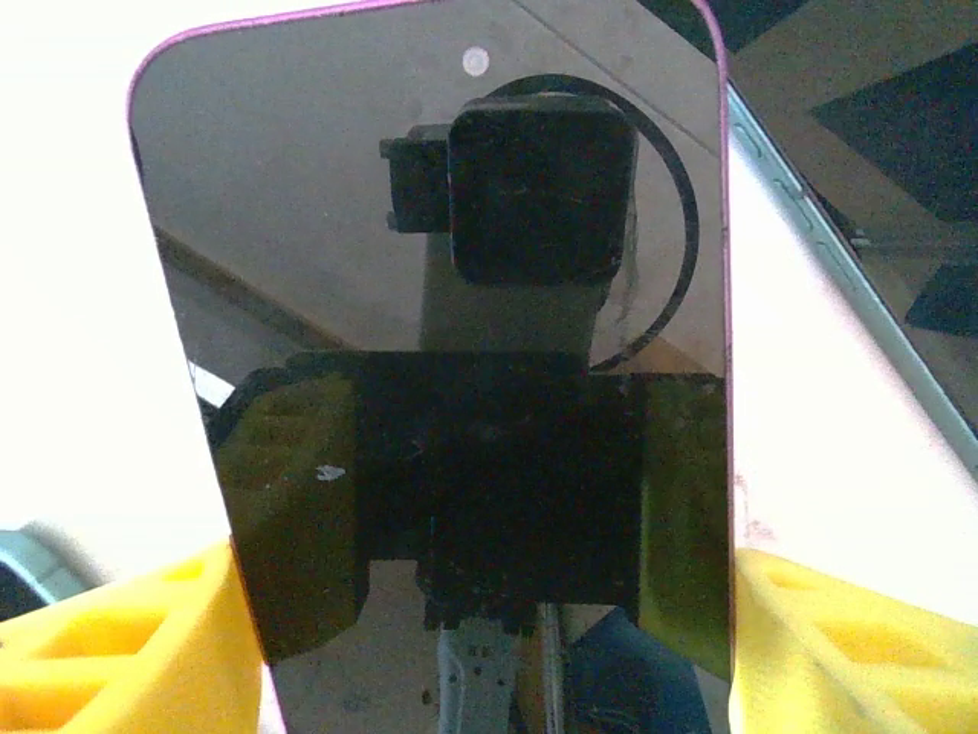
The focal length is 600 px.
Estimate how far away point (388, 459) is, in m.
0.078
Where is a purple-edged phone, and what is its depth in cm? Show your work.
Pixel: (443, 306)
Opposite edges: (200, 369), (728, 363)
Size in pixels = sqrt((728 - 200)^2 + (369 - 363)^2) = 528 px
True size ≈ 6.7 cm
Depth = focal length * true size / size in pixels = 600 * 6.7 / 528 = 7.6 cm
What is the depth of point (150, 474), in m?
0.120
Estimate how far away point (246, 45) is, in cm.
6.7
